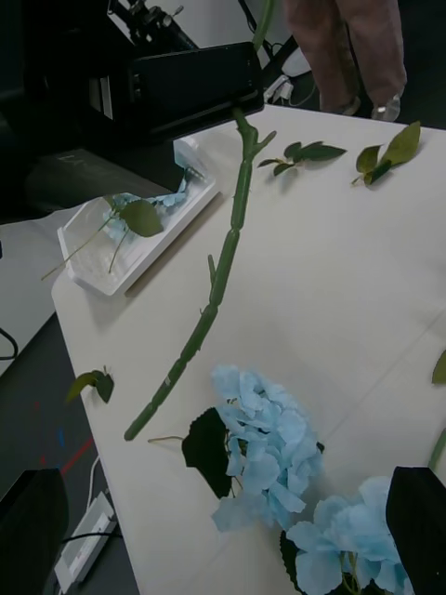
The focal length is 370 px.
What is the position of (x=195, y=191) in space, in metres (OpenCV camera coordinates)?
(-0.051, -0.241, 0.817)

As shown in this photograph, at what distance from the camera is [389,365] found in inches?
15.95

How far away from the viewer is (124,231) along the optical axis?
888 mm

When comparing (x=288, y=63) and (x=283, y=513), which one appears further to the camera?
(x=288, y=63)

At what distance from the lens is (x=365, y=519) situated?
0.982 feet

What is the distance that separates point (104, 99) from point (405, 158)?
498 mm

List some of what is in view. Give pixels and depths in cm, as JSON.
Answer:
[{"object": "person", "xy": [343, 50], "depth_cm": 151.8}]

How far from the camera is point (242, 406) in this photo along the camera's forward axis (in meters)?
0.370

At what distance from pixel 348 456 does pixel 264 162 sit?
0.520 m

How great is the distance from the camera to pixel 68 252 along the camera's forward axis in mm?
818

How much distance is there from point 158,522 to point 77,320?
538 mm

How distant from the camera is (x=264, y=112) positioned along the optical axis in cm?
82.7

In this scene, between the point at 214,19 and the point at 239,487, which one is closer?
the point at 239,487

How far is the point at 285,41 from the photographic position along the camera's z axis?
2452mm

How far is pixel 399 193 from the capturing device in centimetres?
50.5

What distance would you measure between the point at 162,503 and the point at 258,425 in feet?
0.773

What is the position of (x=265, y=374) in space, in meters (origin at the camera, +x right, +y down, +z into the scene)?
(0.064, 0.103, 0.497)

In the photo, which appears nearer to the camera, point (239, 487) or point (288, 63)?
point (239, 487)
